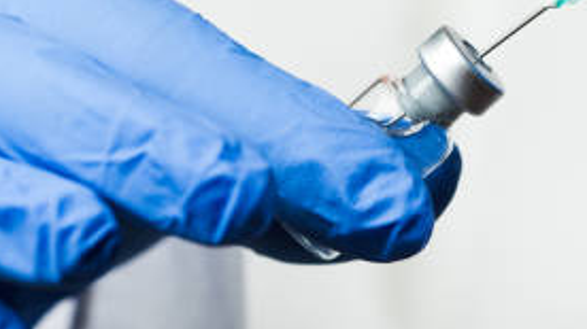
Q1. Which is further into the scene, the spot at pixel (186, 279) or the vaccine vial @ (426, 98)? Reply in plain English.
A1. From the camera's viewpoint, the farther of the spot at pixel (186, 279) and the vaccine vial @ (426, 98) is the spot at pixel (186, 279).

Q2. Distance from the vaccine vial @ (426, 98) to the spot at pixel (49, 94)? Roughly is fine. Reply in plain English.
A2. The direct distance between the spot at pixel (49, 94) and the vaccine vial @ (426, 98) works out to 2 inches.

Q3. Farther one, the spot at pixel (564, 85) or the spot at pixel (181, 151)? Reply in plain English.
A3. Depth comparison of the spot at pixel (564, 85) and the spot at pixel (181, 151): the farther is the spot at pixel (564, 85).

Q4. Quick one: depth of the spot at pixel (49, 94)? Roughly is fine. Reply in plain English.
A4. The spot at pixel (49, 94) is at a depth of 10 inches.

